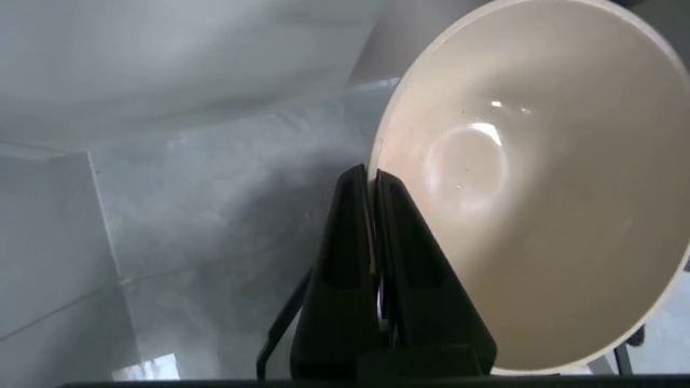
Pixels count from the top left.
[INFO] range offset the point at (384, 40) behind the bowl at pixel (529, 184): 35.9 cm
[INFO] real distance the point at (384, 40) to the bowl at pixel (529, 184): 43.3 cm
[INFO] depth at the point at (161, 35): 23.1 cm
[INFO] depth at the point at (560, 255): 16.7 cm
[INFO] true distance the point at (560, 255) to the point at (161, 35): 27.3 cm
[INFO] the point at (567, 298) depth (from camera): 15.6 cm
